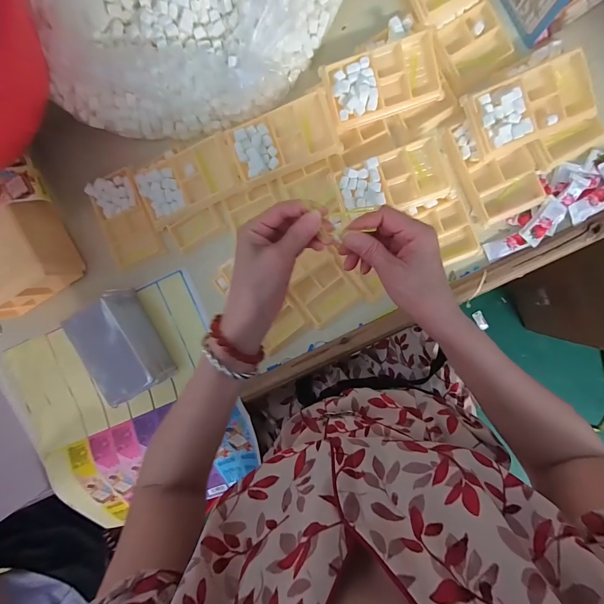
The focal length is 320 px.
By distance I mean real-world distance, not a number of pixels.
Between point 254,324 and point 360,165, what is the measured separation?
25.2 centimetres

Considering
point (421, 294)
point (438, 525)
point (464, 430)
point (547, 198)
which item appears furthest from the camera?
point (547, 198)

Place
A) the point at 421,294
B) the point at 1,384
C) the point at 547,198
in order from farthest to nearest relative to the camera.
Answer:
the point at 1,384 > the point at 547,198 > the point at 421,294

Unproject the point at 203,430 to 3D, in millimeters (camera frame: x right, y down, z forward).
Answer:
(-100, 130, 328)

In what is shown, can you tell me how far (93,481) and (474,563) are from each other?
53.3 centimetres

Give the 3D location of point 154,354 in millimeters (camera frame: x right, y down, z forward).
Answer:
(-207, 74, 456)

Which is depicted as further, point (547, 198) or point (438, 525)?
point (547, 198)

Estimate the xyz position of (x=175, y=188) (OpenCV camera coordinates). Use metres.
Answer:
(-0.170, -0.153, 0.437)

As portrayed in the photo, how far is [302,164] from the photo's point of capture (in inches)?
16.51

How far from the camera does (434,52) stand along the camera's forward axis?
39.0cm

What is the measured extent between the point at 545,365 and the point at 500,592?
3.571ft

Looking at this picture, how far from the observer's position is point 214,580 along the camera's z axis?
0.746 feet

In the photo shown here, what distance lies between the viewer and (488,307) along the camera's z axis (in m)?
1.021

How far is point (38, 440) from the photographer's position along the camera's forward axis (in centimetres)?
49.9

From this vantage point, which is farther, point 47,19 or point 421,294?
point 47,19

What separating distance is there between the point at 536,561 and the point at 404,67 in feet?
1.581

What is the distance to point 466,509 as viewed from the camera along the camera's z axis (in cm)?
21.5

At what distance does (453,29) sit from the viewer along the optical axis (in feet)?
1.297

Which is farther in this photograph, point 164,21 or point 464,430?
point 164,21

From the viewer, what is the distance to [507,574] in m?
0.173

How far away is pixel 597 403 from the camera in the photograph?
1000mm

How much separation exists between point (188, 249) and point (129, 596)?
0.368 metres

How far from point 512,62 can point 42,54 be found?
1.774ft
